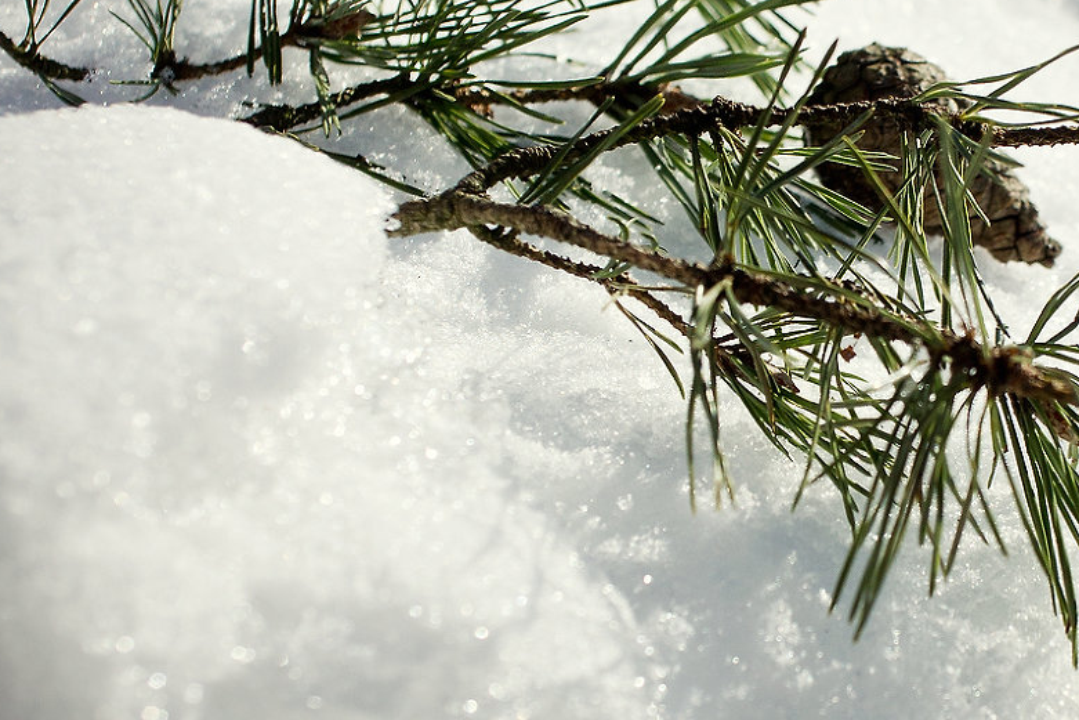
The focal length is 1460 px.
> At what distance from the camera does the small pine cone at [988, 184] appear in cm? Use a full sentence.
Looking through the camera, the small pine cone at [988, 184] is about 21.8 centimeters away.
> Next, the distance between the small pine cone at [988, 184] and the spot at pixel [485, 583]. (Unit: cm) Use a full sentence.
The Euclidean distance from the small pine cone at [988, 184] to the spot at pixel [485, 583] measures 10.3 centimeters.
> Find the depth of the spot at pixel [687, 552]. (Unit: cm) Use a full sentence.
In camera coordinates, the spot at pixel [687, 552] has a depth of 16.6 centimeters.
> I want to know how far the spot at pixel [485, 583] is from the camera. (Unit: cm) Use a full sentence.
The z-distance from the camera to the spot at pixel [485, 583] is 15.1 centimeters.
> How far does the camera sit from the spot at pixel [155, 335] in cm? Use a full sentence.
As far as I can tell, the spot at pixel [155, 335] is 14.8 centimeters from the camera.
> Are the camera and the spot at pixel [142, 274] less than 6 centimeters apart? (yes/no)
no
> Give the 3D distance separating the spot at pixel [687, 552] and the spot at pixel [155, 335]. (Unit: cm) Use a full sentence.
The Euclidean distance from the spot at pixel [687, 552] to the spot at pixel [155, 335] measures 6.2 centimeters.
